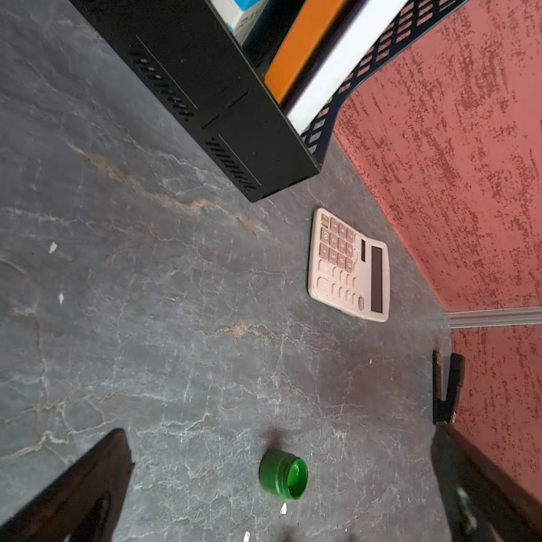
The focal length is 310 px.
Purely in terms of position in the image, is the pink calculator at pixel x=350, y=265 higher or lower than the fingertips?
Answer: higher
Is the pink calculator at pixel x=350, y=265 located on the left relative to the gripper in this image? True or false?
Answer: false
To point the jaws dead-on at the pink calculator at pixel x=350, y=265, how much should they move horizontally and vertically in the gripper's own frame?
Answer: right: 9.6cm, down: 9.8cm
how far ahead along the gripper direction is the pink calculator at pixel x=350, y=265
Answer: 31.5cm
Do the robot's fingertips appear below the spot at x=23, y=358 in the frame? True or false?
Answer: true
